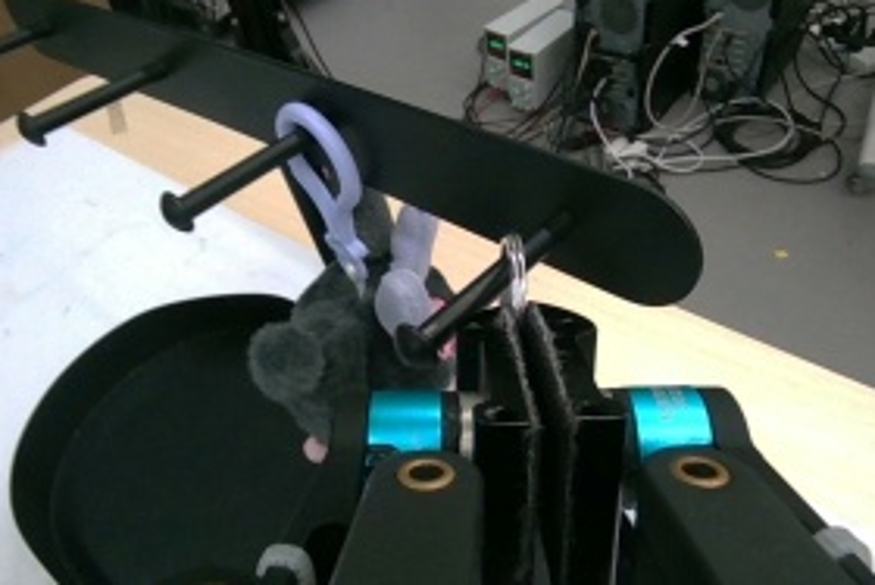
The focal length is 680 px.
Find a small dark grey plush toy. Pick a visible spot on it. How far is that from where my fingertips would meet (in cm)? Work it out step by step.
Where the fingertips would meet: at (503, 379), depth ≈ 11.2 cm
Small dark grey plush toy: at (323, 358), depth ≈ 15.8 cm
Ahead = object depth - fingertip depth = 15.8 - 11.2 = 4.6 cm
Right of the fingertips ≈ -3.8 cm
Down from the fingertips ≈ -0.2 cm
Total distance = sqrt(ahead^2 + right^2 + down^2) = sqrt(4.6^2 + (-3.8)^2 + (-0.2)^2) = 6.0 cm
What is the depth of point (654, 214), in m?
0.11
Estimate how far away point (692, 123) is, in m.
1.48
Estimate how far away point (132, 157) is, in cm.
52.7
